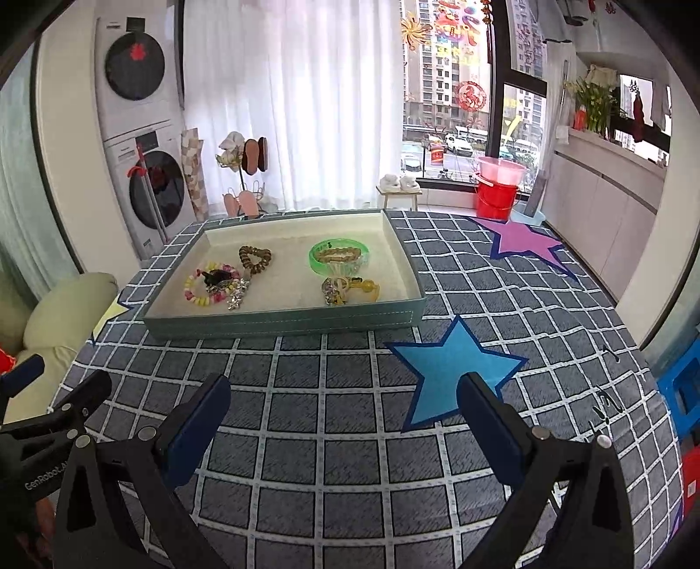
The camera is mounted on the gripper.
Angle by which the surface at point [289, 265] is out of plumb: 89 deg
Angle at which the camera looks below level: 38 deg
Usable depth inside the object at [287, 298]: 3.1 cm
